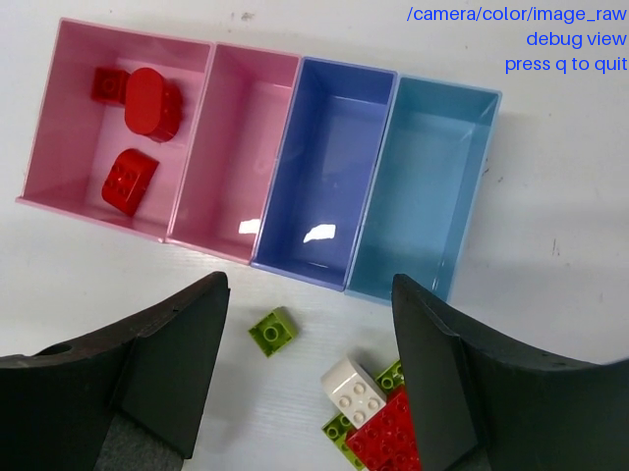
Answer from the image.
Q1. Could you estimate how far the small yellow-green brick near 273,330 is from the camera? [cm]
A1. The depth is 35.4 centimetres.

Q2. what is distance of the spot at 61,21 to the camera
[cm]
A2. Depth: 33.1 centimetres.

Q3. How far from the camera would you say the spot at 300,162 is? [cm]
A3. Somewhere near 34.5 centimetres.

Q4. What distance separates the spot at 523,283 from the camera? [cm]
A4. Its depth is about 33.0 centimetres.

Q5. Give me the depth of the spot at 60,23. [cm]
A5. That's 33.1 centimetres.

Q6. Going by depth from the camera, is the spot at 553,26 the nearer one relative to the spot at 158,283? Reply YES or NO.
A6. YES

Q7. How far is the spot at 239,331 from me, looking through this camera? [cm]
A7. About 37.3 centimetres.

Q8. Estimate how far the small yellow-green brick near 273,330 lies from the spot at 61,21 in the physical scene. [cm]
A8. Roughly 32.9 centimetres.

